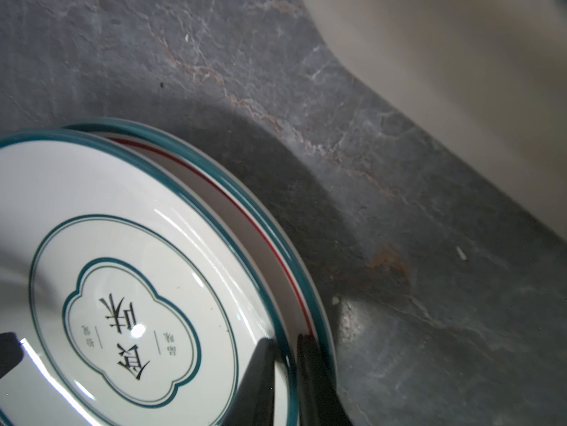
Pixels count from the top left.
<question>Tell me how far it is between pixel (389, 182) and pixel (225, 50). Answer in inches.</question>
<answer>3.3 inches</answer>
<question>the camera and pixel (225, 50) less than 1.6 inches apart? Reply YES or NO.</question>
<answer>NO</answer>
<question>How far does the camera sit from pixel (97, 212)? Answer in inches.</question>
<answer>4.4 inches</answer>
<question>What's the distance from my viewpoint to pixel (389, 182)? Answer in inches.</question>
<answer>3.6 inches</answer>
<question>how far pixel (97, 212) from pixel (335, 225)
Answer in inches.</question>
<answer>4.4 inches</answer>
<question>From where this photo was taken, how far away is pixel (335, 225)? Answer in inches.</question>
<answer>4.0 inches</answer>
